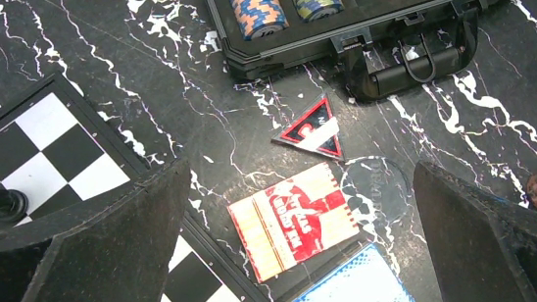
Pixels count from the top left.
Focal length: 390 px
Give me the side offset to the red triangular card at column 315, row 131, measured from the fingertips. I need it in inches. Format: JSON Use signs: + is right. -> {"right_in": 0.4}
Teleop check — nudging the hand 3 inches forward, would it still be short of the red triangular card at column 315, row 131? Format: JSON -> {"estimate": true}
